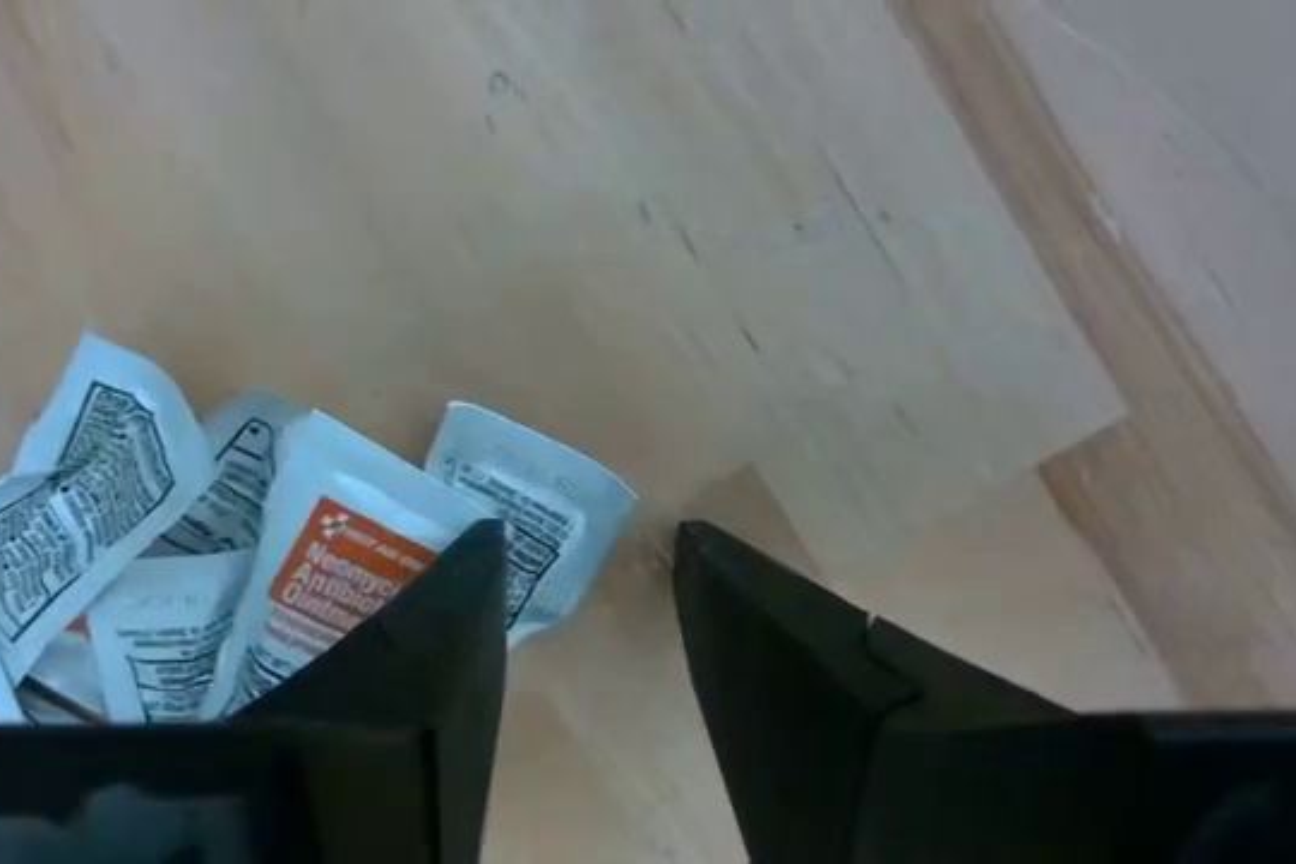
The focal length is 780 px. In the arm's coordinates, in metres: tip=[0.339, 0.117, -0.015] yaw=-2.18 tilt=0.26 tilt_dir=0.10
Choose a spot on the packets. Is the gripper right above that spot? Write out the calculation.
Packets: at (205, 565)
Where the gripper would land: (612, 560)
Offset right in the picture ≈ -0.051 m
Offset up in the picture ≈ 0.002 m
Picture right, in the arm's axes = (cos(yaw), sin(yaw)) = (cos(-2.18), sin(-2.18)) = (-0.572, -0.820)
Picture up, in the arm's axes = (-sin(yaw), cos(yaw)) = (0.820, -0.572)
Move = offset right × picture right + offset up × picture up = -0.051 × (-0.572, -0.820) + 0.002 × (0.820, -0.572) = (0.031, 0.041) m
New position = tip + move = (0.339, 0.117) + (0.031, 0.041) = (0.370, 0.158) m
Distance to move = √(0.031² + 0.041²) = 0.051 m
Lined up (within 0.02 m)? 0.051 ≥ 0.02, so no
